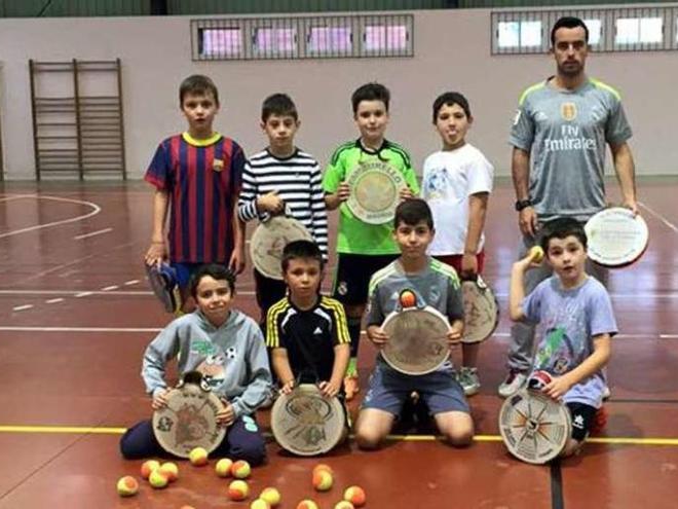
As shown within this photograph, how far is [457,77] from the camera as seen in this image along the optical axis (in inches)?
866

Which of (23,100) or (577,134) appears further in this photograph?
(23,100)

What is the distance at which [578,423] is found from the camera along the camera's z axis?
4251 mm

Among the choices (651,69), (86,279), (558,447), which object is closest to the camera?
(558,447)

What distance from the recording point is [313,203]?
5230mm

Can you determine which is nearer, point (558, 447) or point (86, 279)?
point (558, 447)

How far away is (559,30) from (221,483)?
2949mm

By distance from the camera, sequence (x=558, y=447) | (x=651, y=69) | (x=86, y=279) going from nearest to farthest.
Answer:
(x=558, y=447), (x=86, y=279), (x=651, y=69)

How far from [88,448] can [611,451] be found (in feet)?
8.49

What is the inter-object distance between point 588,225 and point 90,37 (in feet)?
66.3

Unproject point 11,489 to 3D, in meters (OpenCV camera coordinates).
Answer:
(-1.45, 1.05, 4.05)

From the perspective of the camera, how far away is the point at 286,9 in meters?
23.0

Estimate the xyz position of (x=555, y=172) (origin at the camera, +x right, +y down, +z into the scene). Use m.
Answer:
(1.22, -0.46, 5.01)

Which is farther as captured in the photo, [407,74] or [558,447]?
[407,74]

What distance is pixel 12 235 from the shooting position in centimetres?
1291

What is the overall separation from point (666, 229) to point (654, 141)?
10040 millimetres

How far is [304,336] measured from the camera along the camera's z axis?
4625 mm

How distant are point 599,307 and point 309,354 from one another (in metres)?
1.48

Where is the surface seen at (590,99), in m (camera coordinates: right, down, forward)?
(1.41, -0.87, 4.97)

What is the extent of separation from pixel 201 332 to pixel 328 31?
61.5 ft

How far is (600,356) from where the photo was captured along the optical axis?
427 centimetres

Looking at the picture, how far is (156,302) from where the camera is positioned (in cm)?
818

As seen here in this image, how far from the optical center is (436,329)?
4409mm
